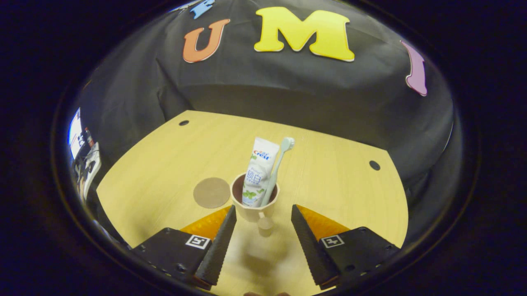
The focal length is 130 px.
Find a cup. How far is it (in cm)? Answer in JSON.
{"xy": [251, 216], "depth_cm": 19.2}
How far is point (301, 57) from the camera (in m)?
0.334
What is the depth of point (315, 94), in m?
0.408
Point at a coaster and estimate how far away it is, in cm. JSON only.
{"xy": [211, 189], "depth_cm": 28.3}
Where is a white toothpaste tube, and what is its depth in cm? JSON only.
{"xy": [266, 149], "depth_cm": 18.0}
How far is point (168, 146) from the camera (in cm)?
41.0
